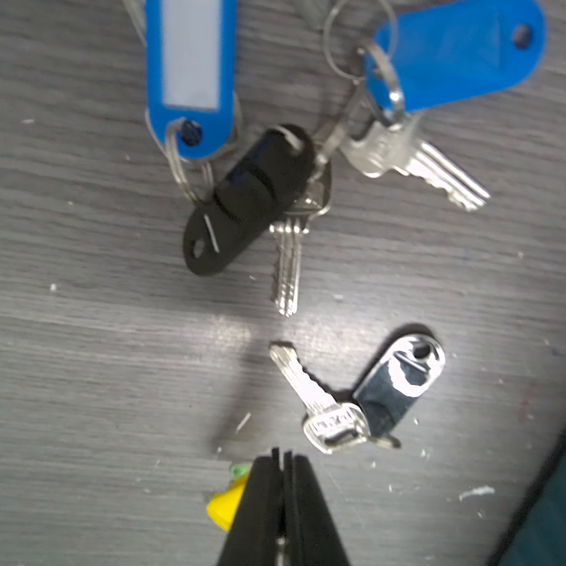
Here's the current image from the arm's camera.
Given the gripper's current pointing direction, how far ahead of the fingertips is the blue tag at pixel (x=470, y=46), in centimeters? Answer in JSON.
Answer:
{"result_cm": 5}
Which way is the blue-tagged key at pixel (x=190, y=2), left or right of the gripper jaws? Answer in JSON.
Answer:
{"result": "left"}
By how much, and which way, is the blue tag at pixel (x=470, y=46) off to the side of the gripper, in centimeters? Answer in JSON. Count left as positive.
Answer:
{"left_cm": -5}
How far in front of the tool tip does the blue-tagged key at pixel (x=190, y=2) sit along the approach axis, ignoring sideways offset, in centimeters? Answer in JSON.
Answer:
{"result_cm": 4}
